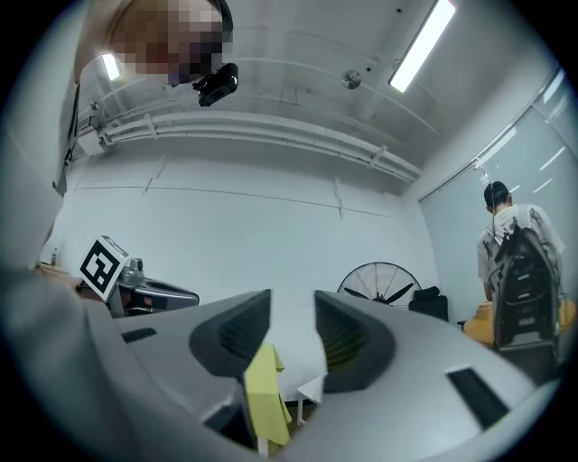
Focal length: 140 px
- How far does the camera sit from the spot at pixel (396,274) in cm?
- Approximately 92 cm
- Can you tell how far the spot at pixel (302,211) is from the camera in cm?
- Approximately 147 cm
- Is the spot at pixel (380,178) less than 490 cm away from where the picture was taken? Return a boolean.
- True
